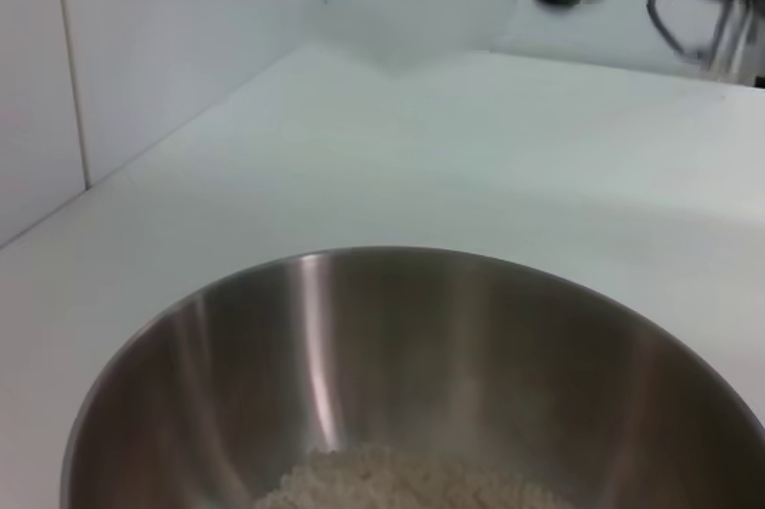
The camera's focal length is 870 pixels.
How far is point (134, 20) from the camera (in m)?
0.61
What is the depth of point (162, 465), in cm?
32.6
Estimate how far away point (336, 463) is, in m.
0.38
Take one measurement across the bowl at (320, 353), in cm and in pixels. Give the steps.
True size ≈ 21.9 cm
Edge pixels: (99, 377), (721, 377)
Apparent size = 721 - 99 = 622 px
